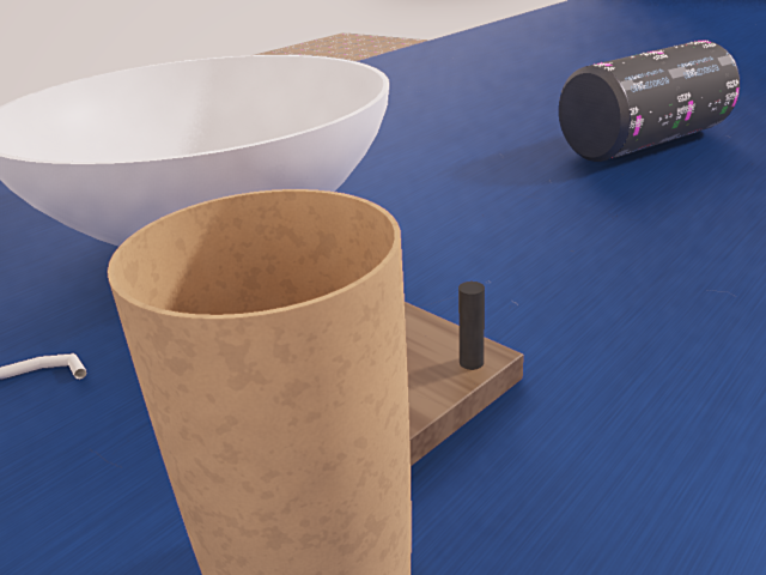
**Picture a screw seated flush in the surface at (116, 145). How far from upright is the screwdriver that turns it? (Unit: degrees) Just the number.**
50

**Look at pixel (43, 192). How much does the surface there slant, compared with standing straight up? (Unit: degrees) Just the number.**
23

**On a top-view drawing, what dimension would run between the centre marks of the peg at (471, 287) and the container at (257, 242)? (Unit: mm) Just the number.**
104

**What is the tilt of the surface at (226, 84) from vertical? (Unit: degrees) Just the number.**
23

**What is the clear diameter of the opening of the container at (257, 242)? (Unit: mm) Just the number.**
60

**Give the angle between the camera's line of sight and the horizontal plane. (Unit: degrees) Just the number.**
29

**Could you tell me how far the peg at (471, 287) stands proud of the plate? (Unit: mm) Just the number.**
34

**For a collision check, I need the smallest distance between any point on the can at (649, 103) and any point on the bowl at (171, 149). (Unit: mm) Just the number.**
148

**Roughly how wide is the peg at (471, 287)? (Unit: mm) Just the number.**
10

